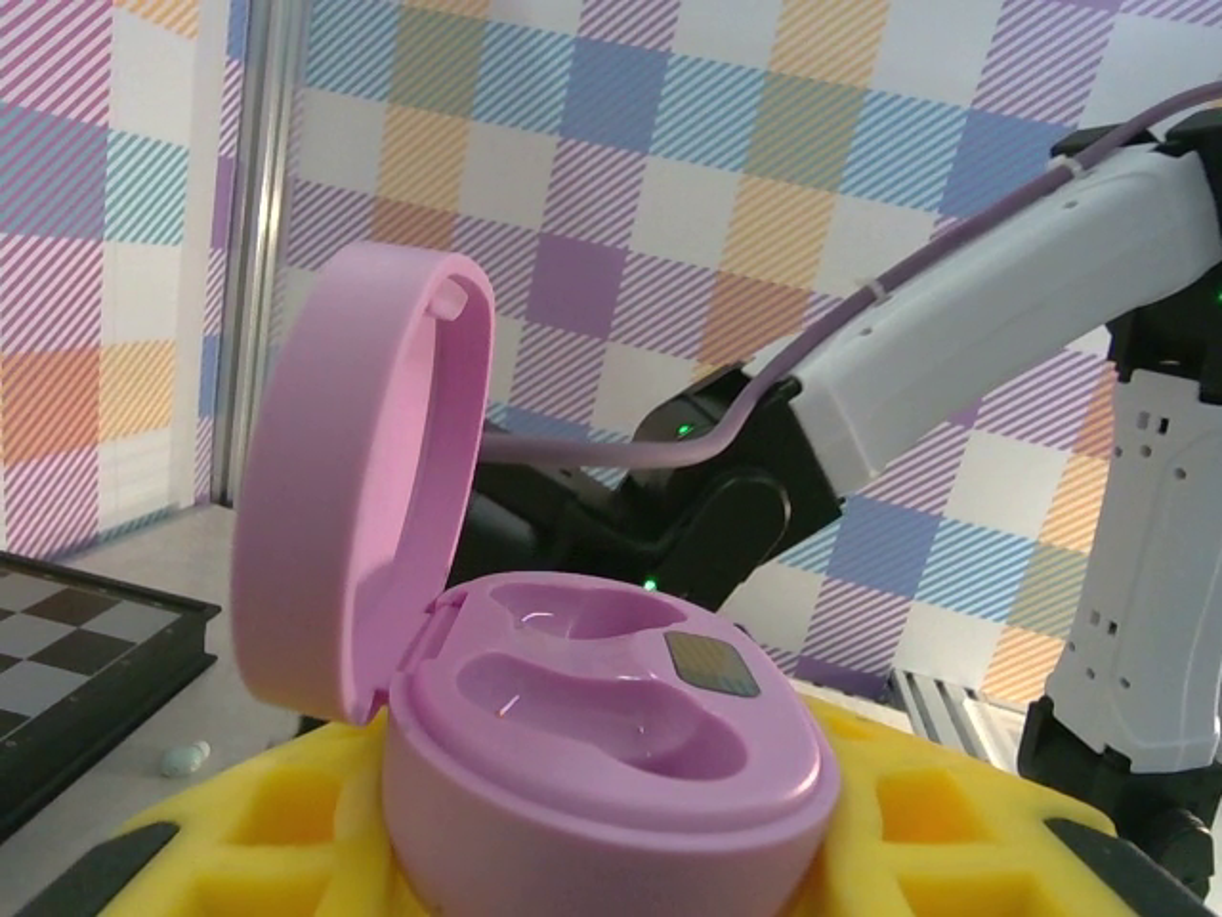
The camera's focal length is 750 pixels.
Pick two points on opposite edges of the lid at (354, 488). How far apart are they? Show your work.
True size ~ 4.1 cm
Edges: (304, 710), (410, 246)
Size in pixels = sqrt((410 - 304)**2 + (710 - 246)**2) = 476 px
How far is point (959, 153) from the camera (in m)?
0.647
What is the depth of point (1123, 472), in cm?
35.6
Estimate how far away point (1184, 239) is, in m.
0.277
